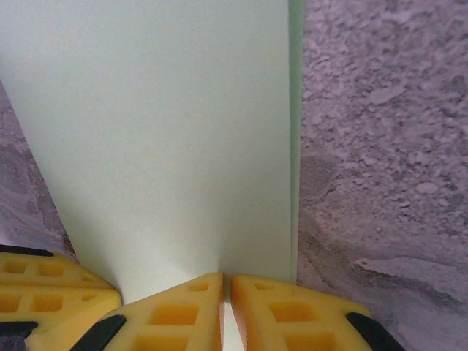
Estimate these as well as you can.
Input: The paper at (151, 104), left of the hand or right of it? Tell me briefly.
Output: The paper at (151, 104)? left.
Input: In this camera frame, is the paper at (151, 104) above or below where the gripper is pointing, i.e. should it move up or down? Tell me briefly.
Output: Up, in the image.
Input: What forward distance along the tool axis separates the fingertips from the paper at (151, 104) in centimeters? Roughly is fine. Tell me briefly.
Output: 1cm forward.
